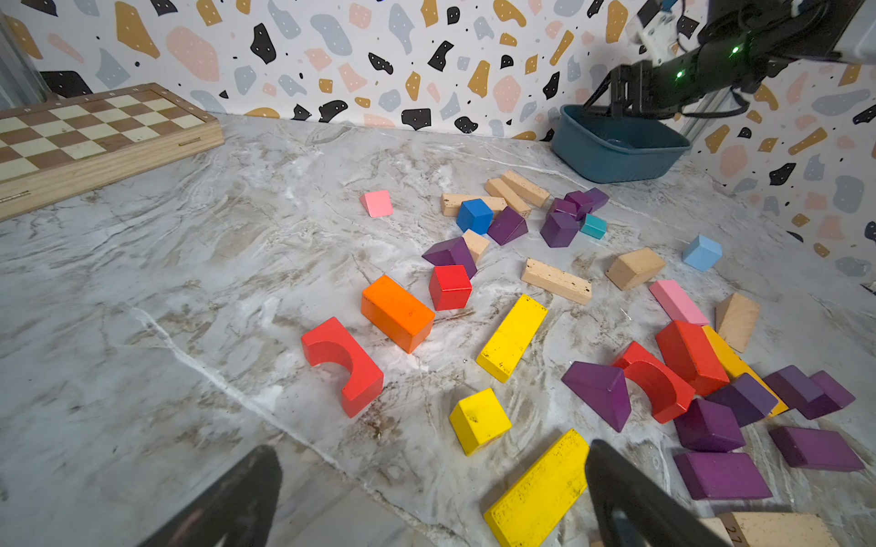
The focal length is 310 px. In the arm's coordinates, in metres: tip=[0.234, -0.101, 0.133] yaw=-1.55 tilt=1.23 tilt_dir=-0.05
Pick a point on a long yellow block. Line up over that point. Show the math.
Long yellow block: at (535, 487)
Going straight down, the gripper lands at: (393, 519)
Offset right in the picture ≈ 0.087 m
Offset up in the picture ≈ 0.016 m
Picture right, in the arm's axes = (cos(yaw), sin(yaw)) = (cos(-1.55), sin(-1.55)) = (0.021, -1.000)
Picture up, in the arm's axes = (-sin(yaw), cos(yaw)) = (1.000, 0.021)
Move = offset right × picture right + offset up × picture up = 0.087 × (0.021, -1.000) + 0.016 × (1.000, 0.021) = (0.018, -0.087) m
Target = tip + move = (0.234, -0.101) + (0.018, -0.087) = (0.252, -0.188) m
Length of the move = √(0.018² + (-0.087)²) = 0.089 m
Lined up to begin with (within 0.02 m)? 0.089 ≥ 0.02, so no
